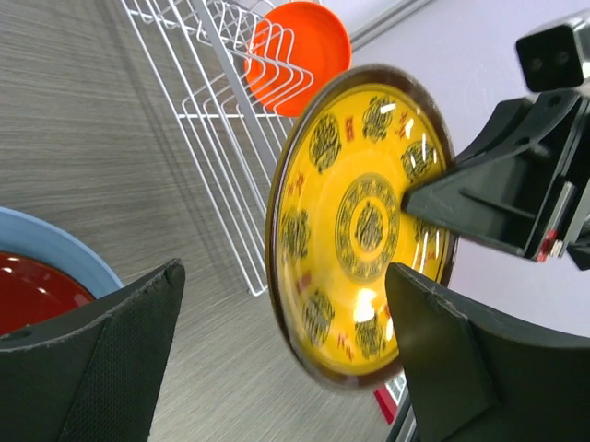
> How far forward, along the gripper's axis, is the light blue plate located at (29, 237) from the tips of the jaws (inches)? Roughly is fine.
2 in
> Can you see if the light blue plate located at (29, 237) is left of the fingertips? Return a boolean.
true
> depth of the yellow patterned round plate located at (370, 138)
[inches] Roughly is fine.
7 in
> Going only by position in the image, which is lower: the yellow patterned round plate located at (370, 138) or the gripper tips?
the gripper tips
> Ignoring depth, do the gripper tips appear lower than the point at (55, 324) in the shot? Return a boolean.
false
